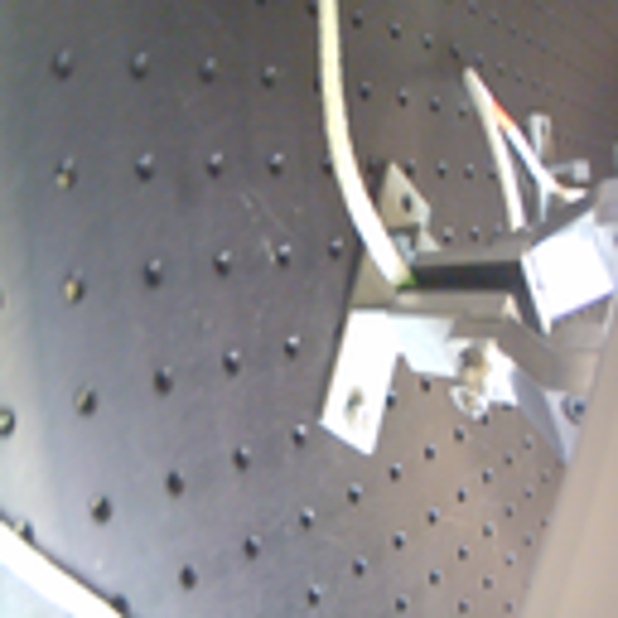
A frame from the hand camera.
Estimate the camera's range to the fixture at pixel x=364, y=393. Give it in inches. 7.8 inches
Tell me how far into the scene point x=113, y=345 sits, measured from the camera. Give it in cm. 14.2 centimeters
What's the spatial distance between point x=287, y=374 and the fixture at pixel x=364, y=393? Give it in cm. 3.6 centimeters
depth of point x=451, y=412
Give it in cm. 24.0 centimeters
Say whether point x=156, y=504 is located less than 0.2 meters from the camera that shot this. yes
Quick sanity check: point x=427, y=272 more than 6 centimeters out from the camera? yes
